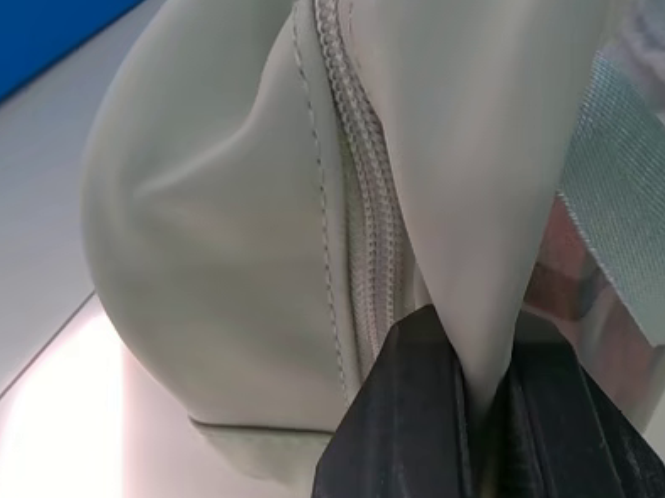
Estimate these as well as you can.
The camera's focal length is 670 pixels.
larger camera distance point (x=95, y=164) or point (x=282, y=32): point (x=95, y=164)
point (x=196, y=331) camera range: 5 inches
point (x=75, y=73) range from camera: 15 inches
